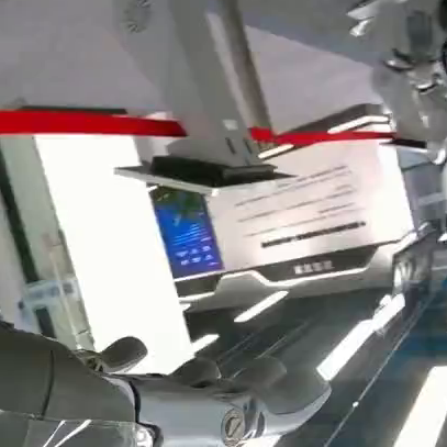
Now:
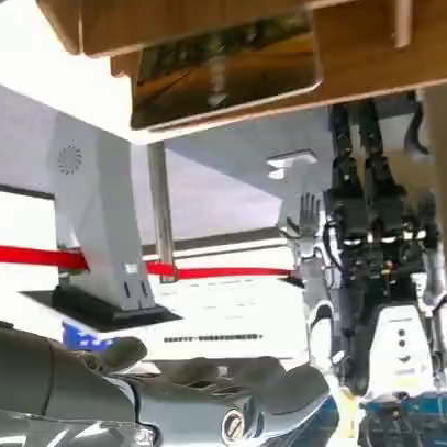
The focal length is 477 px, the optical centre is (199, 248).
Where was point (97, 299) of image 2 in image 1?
[200, 161]
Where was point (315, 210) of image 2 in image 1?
[428, 29]
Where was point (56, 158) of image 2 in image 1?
[123, 18]
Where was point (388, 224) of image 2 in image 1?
out of view
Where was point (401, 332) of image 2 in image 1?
out of view
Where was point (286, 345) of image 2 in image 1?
[391, 228]
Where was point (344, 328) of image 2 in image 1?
out of view
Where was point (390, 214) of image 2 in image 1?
out of view
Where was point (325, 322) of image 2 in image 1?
out of view
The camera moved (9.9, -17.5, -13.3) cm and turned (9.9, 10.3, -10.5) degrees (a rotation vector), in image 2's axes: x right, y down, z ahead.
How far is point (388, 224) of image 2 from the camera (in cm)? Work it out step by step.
Same point in image 1: out of view, so can't triangulate
Estimated depth ≈ 205.3 cm
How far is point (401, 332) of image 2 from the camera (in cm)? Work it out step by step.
Same point in image 1: out of view, so can't triangulate
Estimated depth ≈ 191.8 cm
